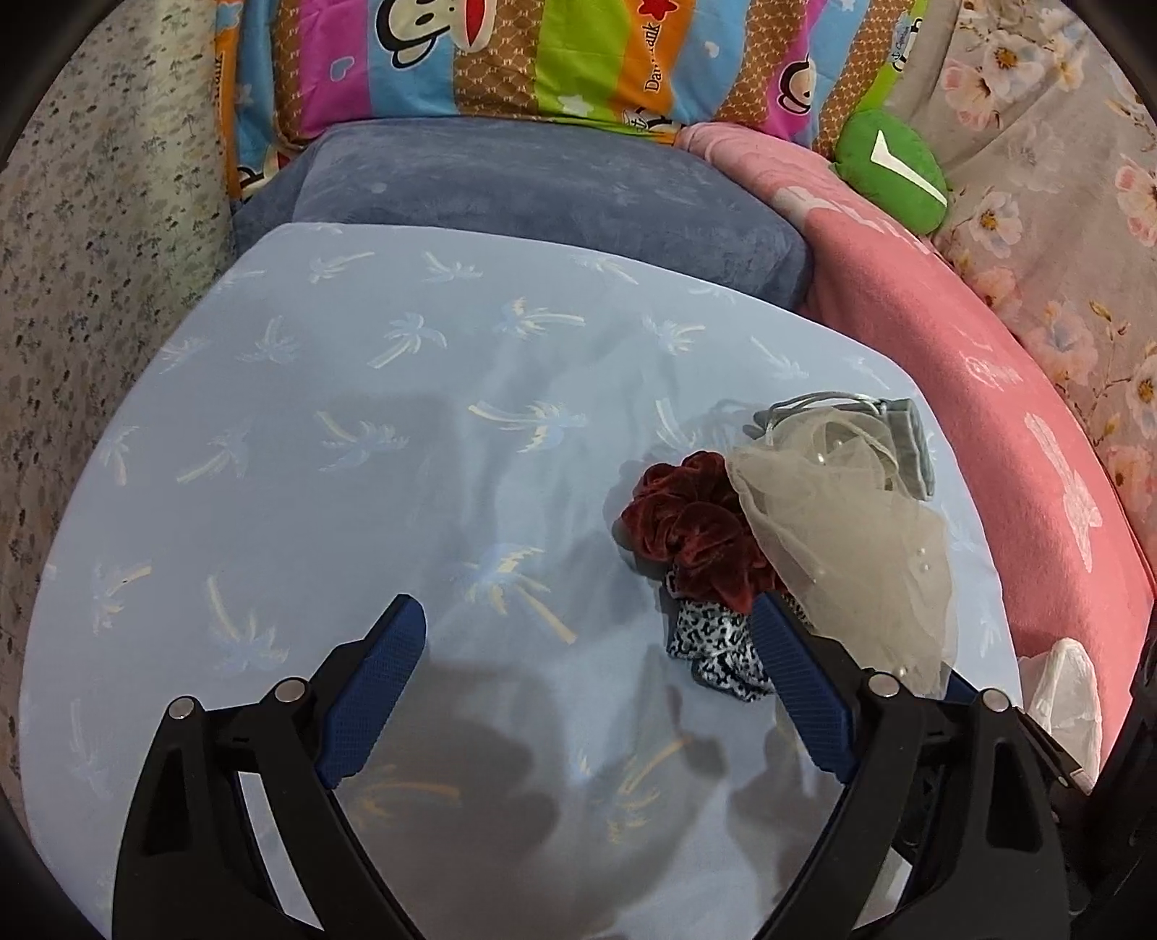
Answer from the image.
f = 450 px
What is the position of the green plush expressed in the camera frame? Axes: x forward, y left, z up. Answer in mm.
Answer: (712, -740, 776)
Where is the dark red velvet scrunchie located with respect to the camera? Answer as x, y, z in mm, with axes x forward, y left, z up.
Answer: (168, -37, -18)
